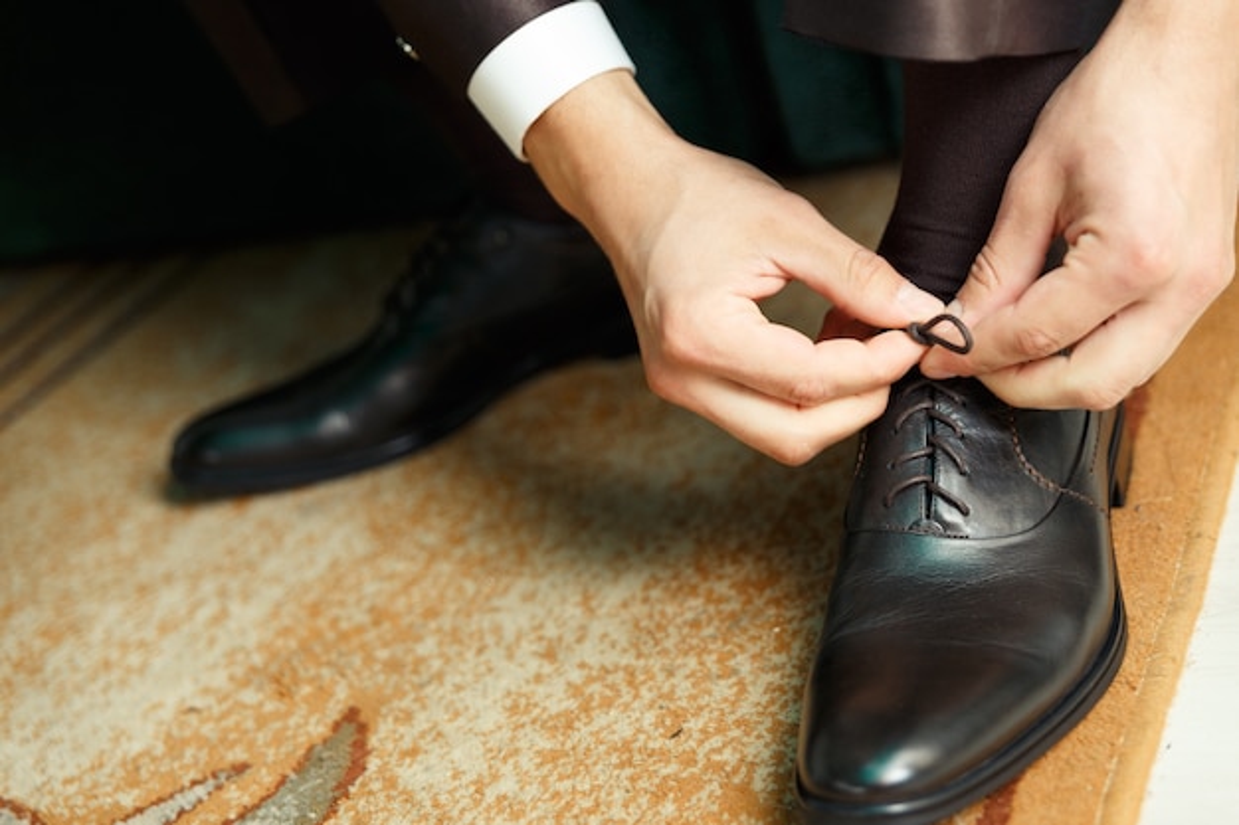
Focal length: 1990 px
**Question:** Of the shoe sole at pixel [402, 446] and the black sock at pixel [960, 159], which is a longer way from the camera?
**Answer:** The shoe sole

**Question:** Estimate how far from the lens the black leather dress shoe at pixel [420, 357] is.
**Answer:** Roughly 915 mm

